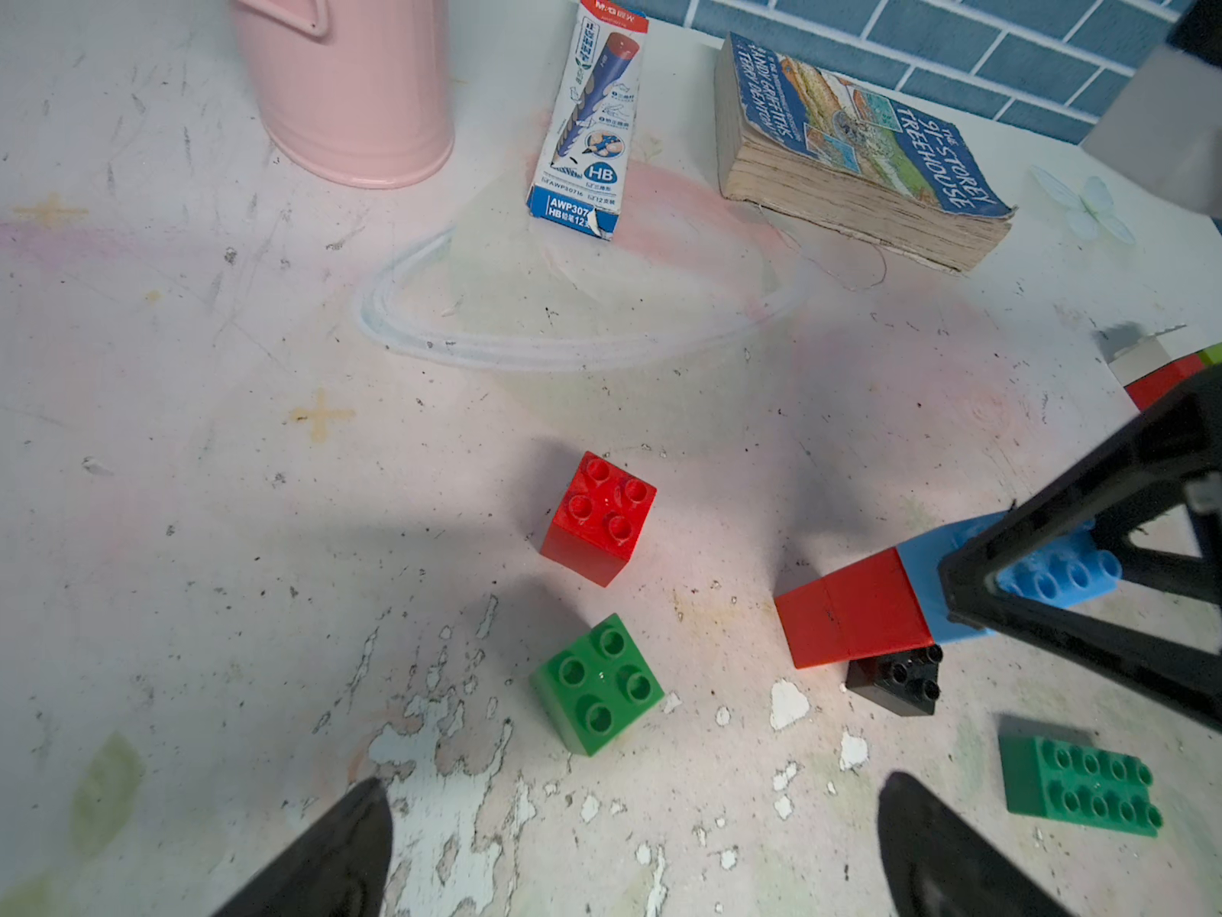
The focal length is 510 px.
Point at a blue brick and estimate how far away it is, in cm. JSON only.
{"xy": [922, 30], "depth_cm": 45.4}
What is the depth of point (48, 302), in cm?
20.5
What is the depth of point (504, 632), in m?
0.21
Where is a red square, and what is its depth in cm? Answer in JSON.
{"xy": [597, 523], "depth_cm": 19.2}
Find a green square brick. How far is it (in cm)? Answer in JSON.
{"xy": [597, 685], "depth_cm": 17.2}
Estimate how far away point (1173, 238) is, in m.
0.51
